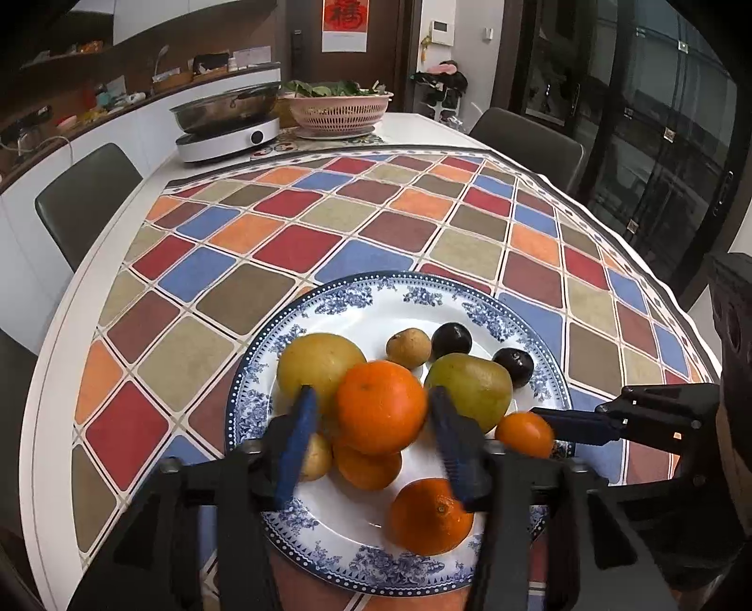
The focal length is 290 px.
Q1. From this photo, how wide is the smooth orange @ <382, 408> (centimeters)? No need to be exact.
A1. Roughly 3 cm.

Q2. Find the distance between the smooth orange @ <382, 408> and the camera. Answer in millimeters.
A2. Roughly 101 mm.

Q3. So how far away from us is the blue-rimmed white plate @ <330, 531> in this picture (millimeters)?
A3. Roughly 113 mm.

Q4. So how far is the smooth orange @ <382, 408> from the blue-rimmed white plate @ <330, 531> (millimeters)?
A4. Roughly 77 mm.

